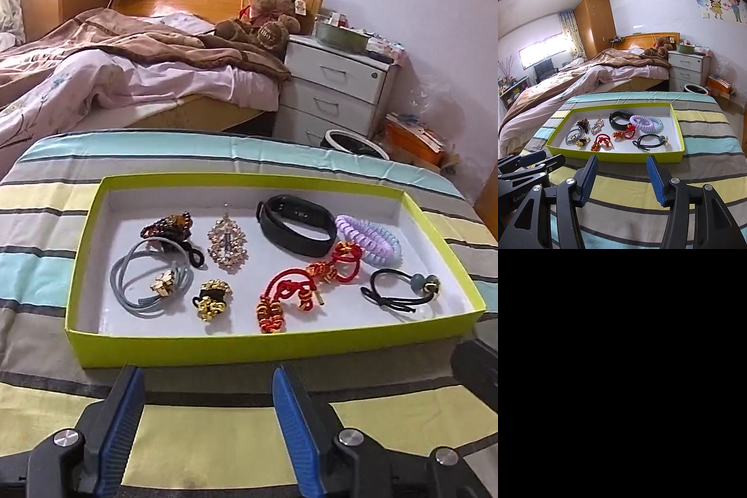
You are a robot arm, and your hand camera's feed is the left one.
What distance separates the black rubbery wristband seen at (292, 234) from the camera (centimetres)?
Approximately 24.6 cm
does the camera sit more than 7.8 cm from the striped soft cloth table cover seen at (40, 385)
Yes
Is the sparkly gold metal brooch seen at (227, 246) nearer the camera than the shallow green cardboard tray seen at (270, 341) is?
No
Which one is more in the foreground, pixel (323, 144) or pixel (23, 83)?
Pixel (23, 83)
